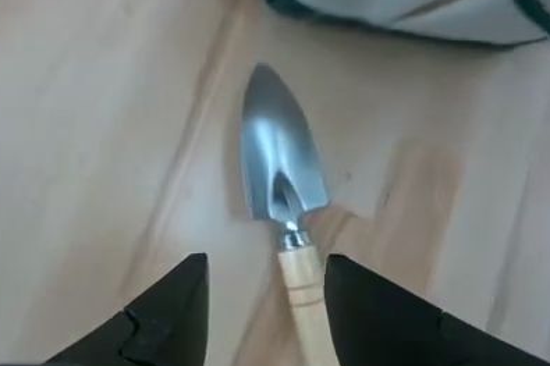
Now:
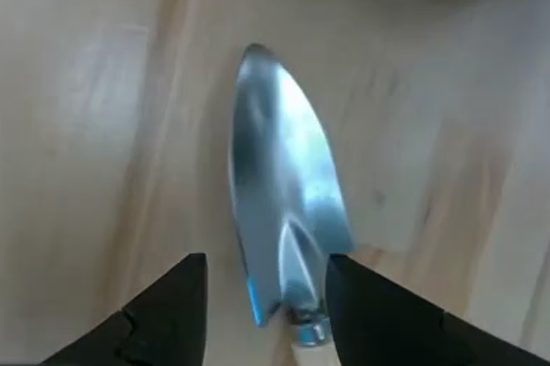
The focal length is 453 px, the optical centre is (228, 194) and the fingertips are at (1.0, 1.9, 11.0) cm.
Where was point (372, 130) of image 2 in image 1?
[346, 133]
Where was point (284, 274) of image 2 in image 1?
[274, 202]
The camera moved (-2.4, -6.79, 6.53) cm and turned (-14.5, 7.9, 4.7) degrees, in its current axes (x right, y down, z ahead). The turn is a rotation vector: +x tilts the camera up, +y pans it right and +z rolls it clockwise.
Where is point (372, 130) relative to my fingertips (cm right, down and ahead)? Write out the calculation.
Match in image 1: (346, 133)
Lens distortion: small
Without the rotation = (346, 133) rotated by (14.5, -7.9, -4.7) degrees = (277, 5)
Disparity in y = 5 − 130 = -125 px
Pixels from centre = 5 − 194 = -189 px
Depth = (focal length × move down − pixels from centre × move ahead) / disparity = (453 × (-6.79) − (-189) × 6.53) / (-125) = (-3075.87 − (-1234.17)) / (-125) = -1841.7 / (-125) = 14.7 cm
Right of the camera = (x − centre x) × depth / focal length = (372 − 228) × 14.7 / 453 = 4.7 cm
Down from the camera = (y − centre y) × depth / focal length = (130 − 194) × 14.7 / 453 = -2.1 cm
Offset = (right, down, depth) − fingertips = (4.7, -2.1, 14.7) − (1.0, 1.9, 11.0) = (3.7, -4.0, 3.7) cm
Would the fingertips close on that exact spot? no
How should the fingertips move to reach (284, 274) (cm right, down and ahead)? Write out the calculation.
Match in image 1: (274, 202)
Lens distortion: small
Without the rotation = (274, 202) rotated by (14.5, -7.9, -4.7) degrees = (207, 84)
Disparity in y = 84 − 274 = -190 px
Pixels from centre = 84 − 194 = -110 px
Depth = (focal length × move down − pixels from centre × move ahead) / disparity = (453 × (-6.79) − (-110) × 6.53) / (-190) = (-3075.87 − (-718.3)) / (-190) = -2357.57 / (-190) = 12.4 cm
Right of the camera = (x − centre x) × depth / focal length = (284 − 228) × 12.4 / 453 = 1.5 cm
Down from the camera = (y − centre y) × depth / focal length = (274 − 194) × 12.4 / 453 = 2.2 cm
Offset = (right, down, depth) − fingertips = (1.5, 2.2, 12.4) − (1.0, 1.9, 11.0) = (0.5, 0.3, 1.4) cm
Would the fingertips close on that exact spot? maybe
